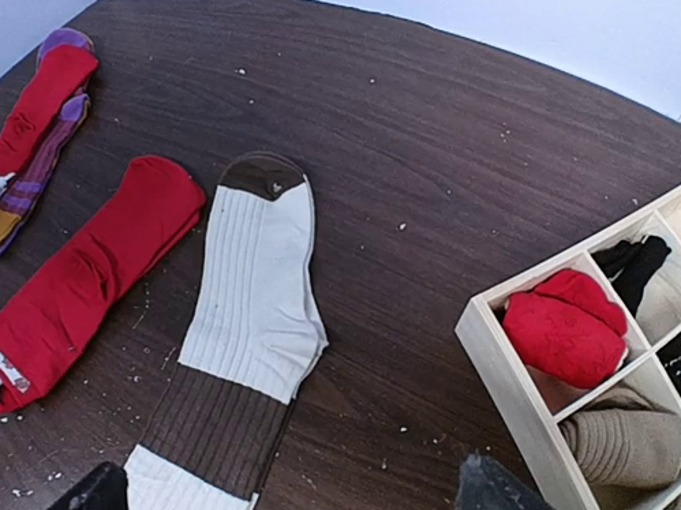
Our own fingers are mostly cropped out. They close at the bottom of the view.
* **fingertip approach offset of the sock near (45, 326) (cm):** 19.5
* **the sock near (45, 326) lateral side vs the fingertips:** left
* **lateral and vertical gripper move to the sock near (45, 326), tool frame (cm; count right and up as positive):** (-18.1, -9.2)
